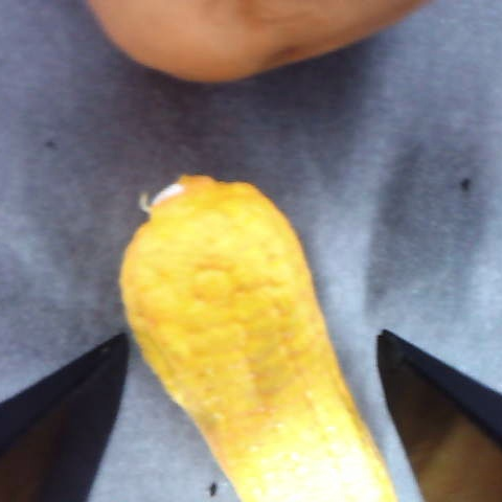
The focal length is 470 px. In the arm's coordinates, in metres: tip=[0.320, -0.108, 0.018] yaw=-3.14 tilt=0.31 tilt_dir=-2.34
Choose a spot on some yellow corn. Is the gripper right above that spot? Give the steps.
Yellow corn: at (235, 357)
Going straight down, the gripper lands at: (252, 347)
Offset right in the image ~ -0.011 m
Offset up in the image ~ 0.009 m, ignoring height (the point only appears below the landing spot because of the viewpoint)
Image right, in the arm's axes = (cos(yaw), sin(yaw)) = (cos(-3.14), sin(-3.14)) = (-1.000, -0.002)
Image up, in the arm's axes = (-sin(yaw), cos(yaw)) = (0.002, -1.000)
Move = offset right * image right + offset up * image up = -0.011 * (-1.000, -0.002) + 0.009 * (0.002, -1.000) = (0.011, -0.009) m
Goal = tip + move = (0.320, -0.108) + (0.011, -0.009) = (0.331, -0.117) m
Length of the move = sqrt(0.011**2 + (-0.009)**2) = 0.014 m
Lined up (within 0.02 m)? 0.014 < 0.02, so yes
